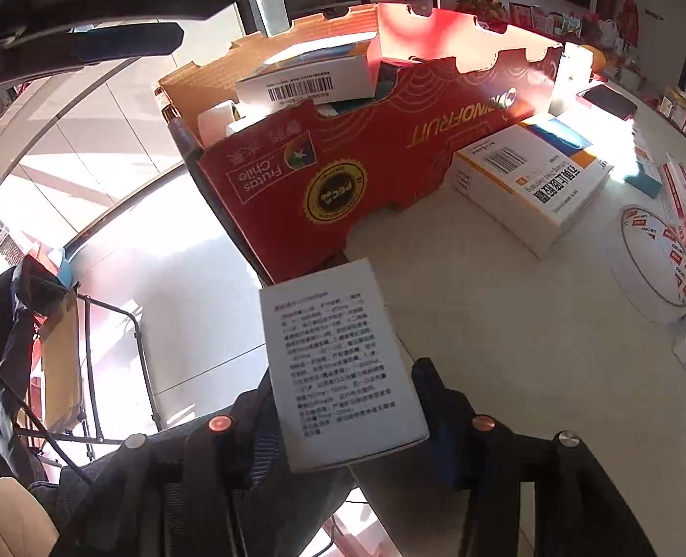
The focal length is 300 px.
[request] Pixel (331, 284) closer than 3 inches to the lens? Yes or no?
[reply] no
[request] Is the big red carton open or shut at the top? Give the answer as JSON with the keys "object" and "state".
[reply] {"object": "red carton", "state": "open"}
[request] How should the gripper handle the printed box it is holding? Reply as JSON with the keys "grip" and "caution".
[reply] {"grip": "hold it by two opposite sides with light, even pressure", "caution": "avoid squeezing hard, as thin card can crush"}
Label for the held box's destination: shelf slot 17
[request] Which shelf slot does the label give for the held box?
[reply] Slot 17
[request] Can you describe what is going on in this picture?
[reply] A black two-fingered gripper is holding a small white box covered in printed text over a pale tabletop. Behind it are a red fruit carton with boxes inside, another white box with a barcode, and a roll of tape. A tiled floor and a folding chair or frame can be seen to the left.
